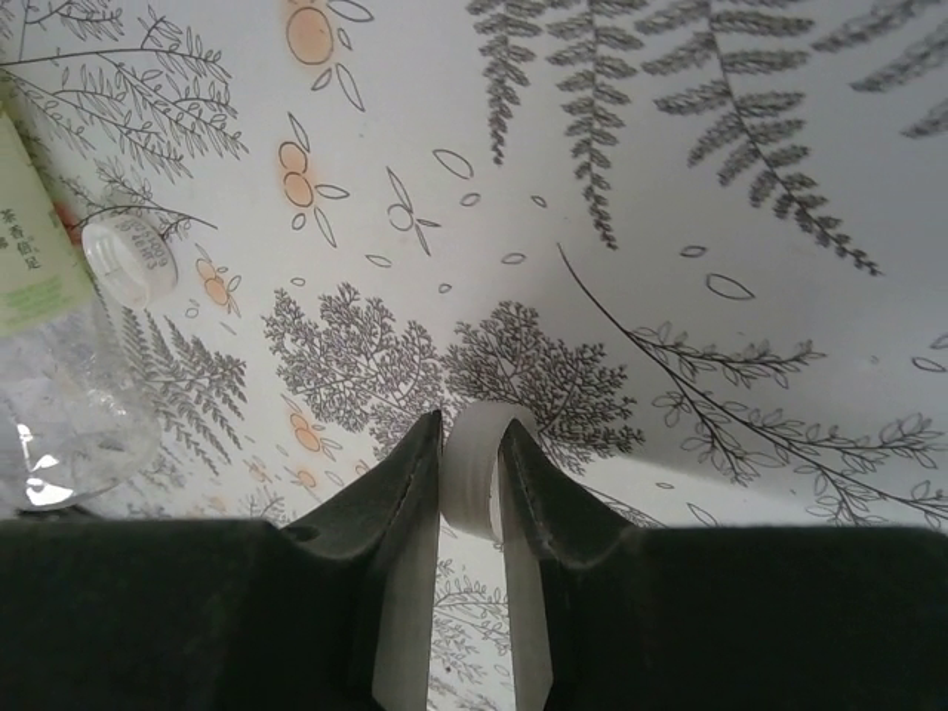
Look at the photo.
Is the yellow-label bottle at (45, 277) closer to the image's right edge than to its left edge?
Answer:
no
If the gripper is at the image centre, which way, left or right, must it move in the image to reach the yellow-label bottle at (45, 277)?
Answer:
left
